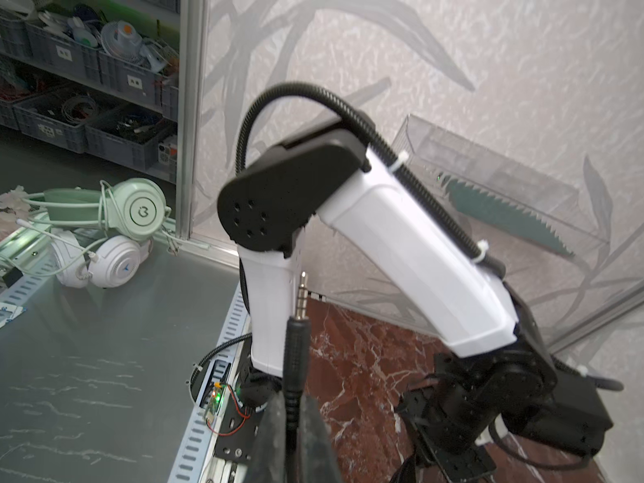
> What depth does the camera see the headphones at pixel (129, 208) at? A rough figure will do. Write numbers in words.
Five hundred six millimetres
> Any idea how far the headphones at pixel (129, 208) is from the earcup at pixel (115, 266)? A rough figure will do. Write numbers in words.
One hundred one millimetres
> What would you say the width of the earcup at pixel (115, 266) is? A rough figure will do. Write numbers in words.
Eighty millimetres
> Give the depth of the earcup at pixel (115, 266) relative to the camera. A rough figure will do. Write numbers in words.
Four hundred ninety-eight millimetres
